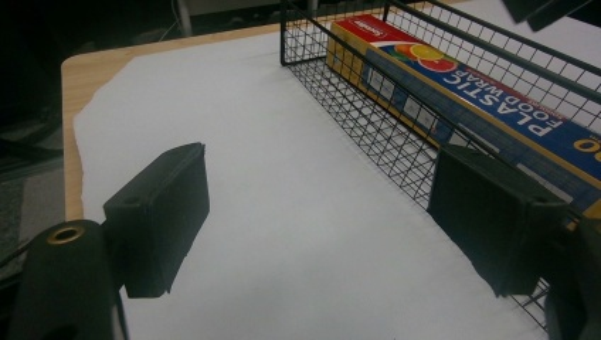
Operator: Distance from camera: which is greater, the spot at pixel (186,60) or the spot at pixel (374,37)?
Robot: The spot at pixel (186,60) sits farther back.
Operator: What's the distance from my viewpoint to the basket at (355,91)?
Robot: Roughly 34.6 cm.
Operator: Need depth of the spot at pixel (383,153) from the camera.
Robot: 27.2 cm or so.
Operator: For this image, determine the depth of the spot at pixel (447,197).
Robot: Roughly 9.7 cm from the viewpoint.
